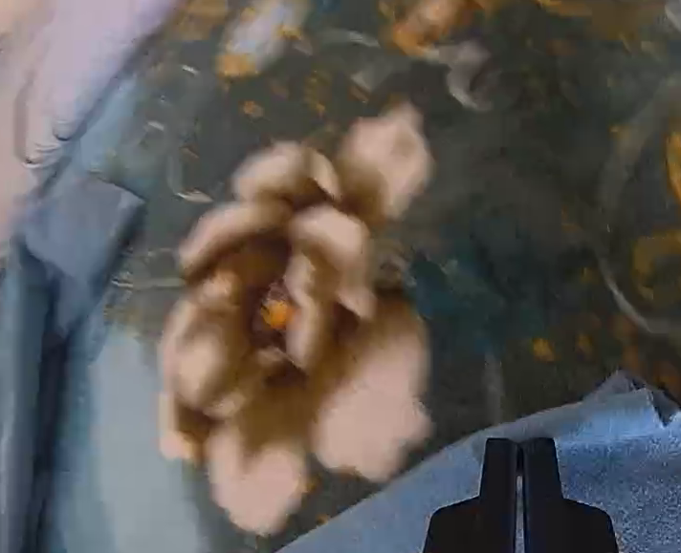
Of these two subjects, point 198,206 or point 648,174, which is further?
point 198,206

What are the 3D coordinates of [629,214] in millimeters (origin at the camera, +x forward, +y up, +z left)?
(143, 17, -77)

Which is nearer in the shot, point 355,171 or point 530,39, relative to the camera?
point 530,39

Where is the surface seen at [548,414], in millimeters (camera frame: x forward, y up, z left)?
(132, -33, -49)

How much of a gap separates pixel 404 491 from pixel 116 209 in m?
0.270

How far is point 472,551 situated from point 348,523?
0.084m

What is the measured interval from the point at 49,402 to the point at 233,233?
202 mm

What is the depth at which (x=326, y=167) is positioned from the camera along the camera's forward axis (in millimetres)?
238

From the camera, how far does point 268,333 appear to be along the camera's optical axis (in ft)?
0.736

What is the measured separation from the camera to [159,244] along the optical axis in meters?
0.319

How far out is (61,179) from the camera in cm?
52.5

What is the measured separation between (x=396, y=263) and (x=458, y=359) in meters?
0.043

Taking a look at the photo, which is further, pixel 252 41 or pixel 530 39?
pixel 252 41

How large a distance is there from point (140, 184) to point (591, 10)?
0.295 m

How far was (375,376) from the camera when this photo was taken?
18.2 cm

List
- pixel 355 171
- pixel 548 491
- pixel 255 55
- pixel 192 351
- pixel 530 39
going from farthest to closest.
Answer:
1. pixel 255 55
2. pixel 192 351
3. pixel 355 171
4. pixel 530 39
5. pixel 548 491

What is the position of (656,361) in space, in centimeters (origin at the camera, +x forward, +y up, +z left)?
(12.6, -2.1, -7.5)

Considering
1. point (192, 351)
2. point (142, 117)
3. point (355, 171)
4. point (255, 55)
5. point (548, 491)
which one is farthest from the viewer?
point (142, 117)

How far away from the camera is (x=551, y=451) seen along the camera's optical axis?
4.21 inches

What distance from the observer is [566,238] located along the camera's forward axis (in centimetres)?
15.4

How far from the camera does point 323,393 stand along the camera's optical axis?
194 millimetres

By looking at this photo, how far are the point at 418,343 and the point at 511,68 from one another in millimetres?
101

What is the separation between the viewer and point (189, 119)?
1.167 feet
